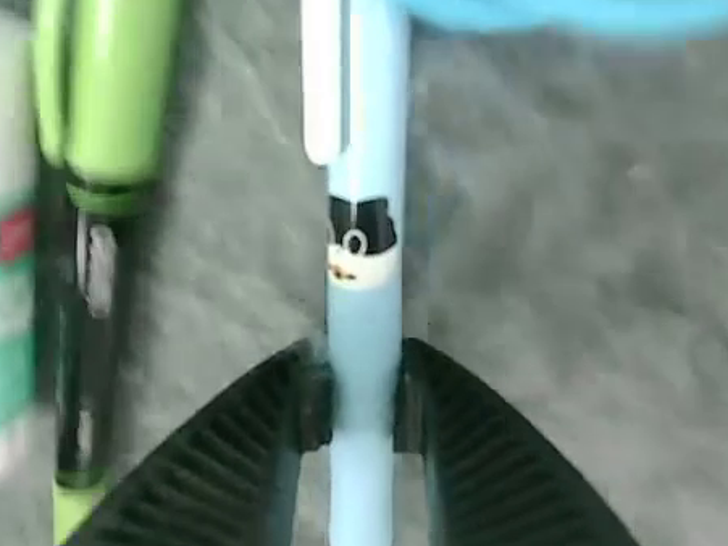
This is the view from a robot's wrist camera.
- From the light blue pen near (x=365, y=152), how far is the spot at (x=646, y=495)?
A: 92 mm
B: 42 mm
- A
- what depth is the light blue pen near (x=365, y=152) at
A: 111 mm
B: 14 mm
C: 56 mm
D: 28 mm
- A
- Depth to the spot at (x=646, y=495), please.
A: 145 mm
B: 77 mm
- A
